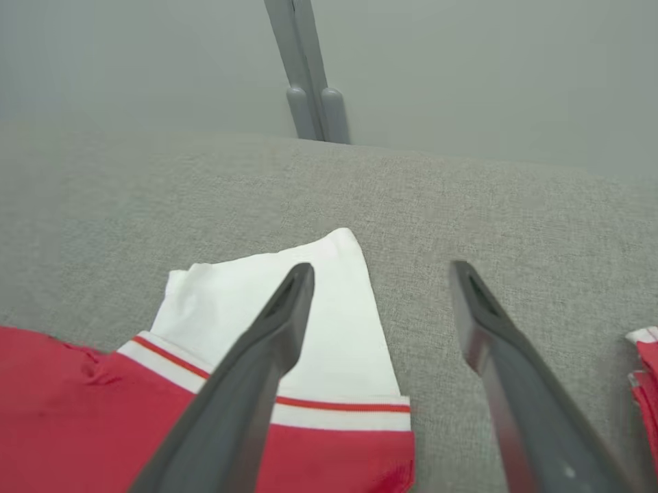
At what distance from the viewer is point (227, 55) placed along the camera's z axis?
0.626m

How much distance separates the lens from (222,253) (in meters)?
0.259

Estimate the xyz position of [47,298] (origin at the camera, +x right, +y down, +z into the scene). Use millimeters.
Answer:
(-202, 38, 261)

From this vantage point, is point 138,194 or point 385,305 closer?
point 385,305

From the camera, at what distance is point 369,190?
283 millimetres

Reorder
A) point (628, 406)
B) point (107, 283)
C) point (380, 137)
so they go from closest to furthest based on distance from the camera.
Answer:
1. point (628, 406)
2. point (107, 283)
3. point (380, 137)

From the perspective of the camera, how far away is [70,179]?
35.2cm

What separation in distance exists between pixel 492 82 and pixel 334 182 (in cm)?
38.9

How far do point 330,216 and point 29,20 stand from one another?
841mm

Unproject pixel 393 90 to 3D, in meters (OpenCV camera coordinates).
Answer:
(0.113, -0.272, 0.576)

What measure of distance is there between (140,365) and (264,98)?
0.598 meters

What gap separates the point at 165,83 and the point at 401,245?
2.306 ft

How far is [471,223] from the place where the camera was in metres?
0.243

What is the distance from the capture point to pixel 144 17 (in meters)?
0.613

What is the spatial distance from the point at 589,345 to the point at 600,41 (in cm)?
46.7

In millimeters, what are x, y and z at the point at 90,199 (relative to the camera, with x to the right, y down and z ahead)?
(-214, -43, 325)

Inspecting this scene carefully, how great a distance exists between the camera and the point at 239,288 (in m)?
0.232

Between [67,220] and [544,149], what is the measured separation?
2.243 ft

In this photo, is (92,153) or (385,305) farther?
(92,153)

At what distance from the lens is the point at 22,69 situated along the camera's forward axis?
808mm

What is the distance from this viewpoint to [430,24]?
47.1 centimetres

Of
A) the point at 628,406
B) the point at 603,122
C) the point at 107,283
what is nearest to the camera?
the point at 628,406

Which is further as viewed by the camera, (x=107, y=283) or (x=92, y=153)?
(x=92, y=153)
